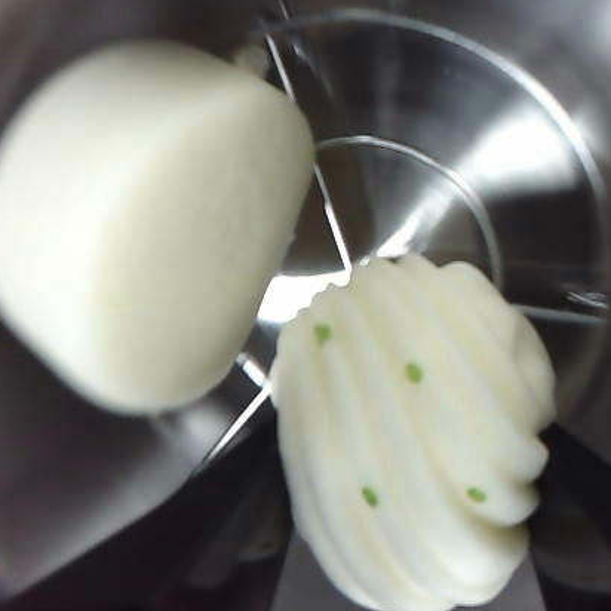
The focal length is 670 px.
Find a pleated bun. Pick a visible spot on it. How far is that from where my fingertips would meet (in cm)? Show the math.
Where the fingertips would meet: at (410, 427), depth ≈ 12.3 cm
Pleated bun: at (408, 454), depth ≈ 9.3 cm
Forward = object depth - fingertip depth = 9.3 - 12.3 = -3.0 cm
Right of the fingertips ≈ 0.0 cm
Down from the fingertips ≈ -0.4 cm
Distance = sqrt(forward^2 + right^2 + down^2) = sqrt((-3.0)^2 + 0.0^2 + (-0.4)^2) = 3.0 cm
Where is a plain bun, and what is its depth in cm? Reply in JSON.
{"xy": [134, 217], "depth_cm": 9.5}
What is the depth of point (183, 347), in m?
0.110
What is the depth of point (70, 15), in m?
0.106
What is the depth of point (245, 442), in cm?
10.4
